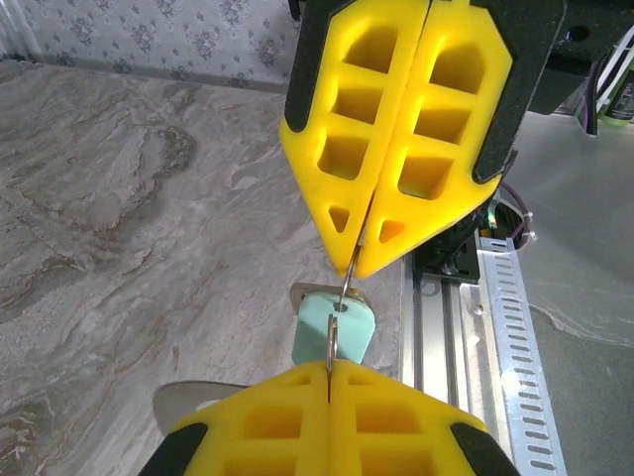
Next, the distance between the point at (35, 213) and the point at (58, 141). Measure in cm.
14.4 centimeters
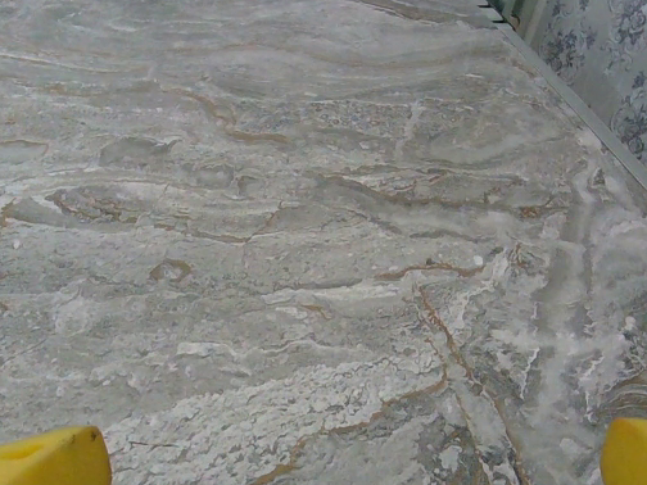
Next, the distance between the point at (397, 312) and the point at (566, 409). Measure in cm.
6.7 centimeters
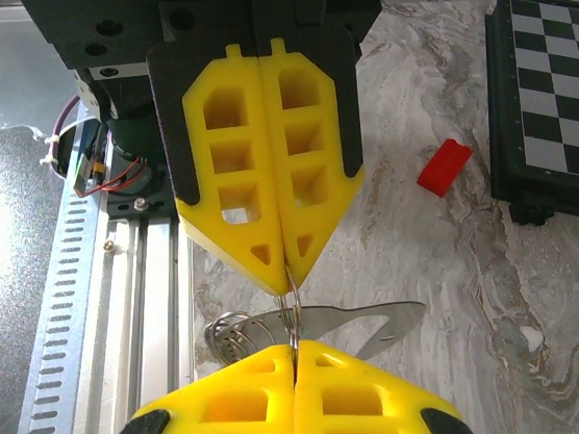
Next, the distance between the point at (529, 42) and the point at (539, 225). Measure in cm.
26.4 centimeters
